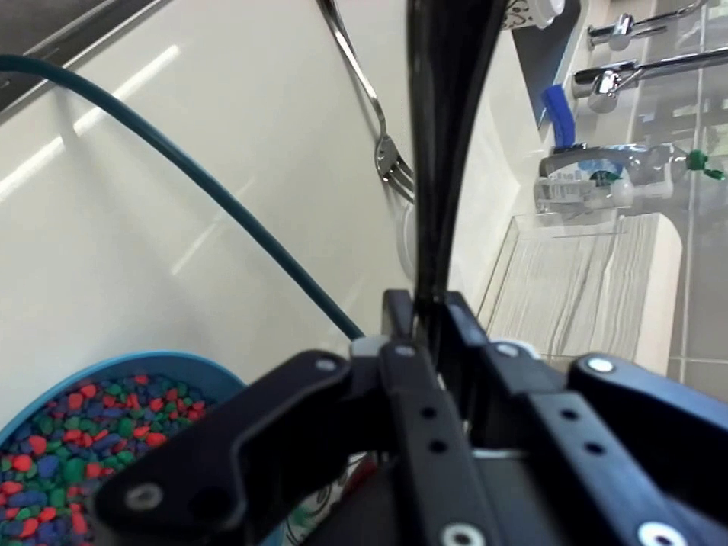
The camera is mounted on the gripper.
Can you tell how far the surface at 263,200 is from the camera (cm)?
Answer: 39.3 centimeters
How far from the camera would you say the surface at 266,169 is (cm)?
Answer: 39.7 centimeters
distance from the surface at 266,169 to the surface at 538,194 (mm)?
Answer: 605 millimeters
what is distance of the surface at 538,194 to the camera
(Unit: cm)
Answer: 89.6 centimeters
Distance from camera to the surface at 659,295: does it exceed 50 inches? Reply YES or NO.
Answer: NO
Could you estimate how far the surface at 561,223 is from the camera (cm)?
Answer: 81.1 centimeters
